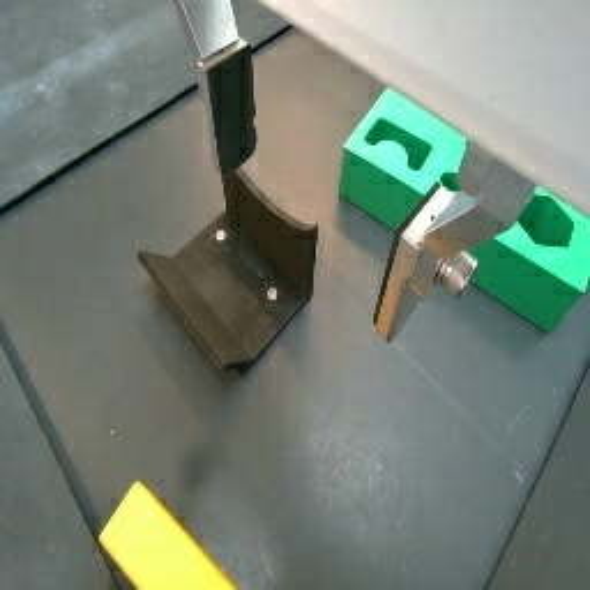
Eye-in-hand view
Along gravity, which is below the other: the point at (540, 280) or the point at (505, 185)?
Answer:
point at (540, 280)
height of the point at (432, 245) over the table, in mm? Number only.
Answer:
204
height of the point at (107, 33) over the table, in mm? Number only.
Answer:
62
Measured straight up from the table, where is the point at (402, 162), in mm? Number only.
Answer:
50
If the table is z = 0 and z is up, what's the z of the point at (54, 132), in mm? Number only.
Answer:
27
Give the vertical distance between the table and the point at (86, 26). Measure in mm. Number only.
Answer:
71
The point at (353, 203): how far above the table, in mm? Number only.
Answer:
0
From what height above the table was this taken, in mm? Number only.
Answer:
285
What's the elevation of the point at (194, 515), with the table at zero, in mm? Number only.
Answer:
0
